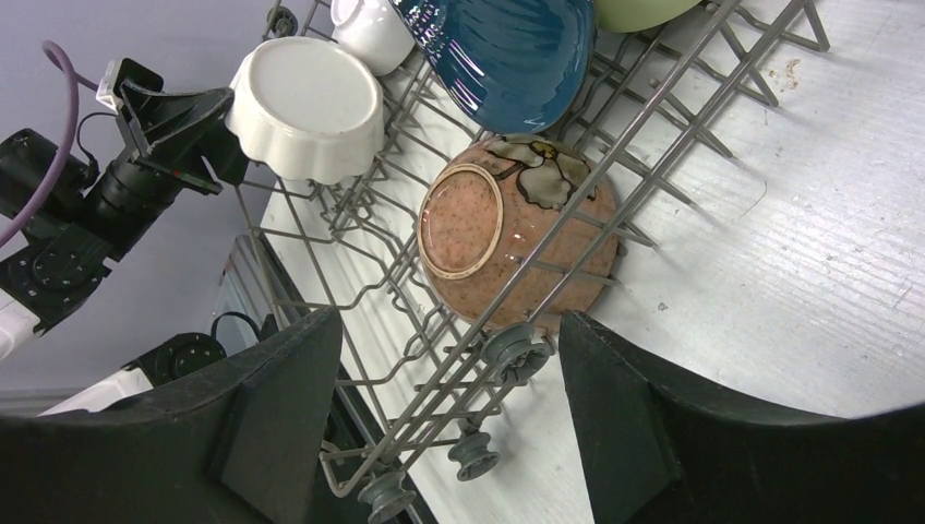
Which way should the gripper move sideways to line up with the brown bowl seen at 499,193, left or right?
right

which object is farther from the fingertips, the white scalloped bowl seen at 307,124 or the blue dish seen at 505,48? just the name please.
the white scalloped bowl

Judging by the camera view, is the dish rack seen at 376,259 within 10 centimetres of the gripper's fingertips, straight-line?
no

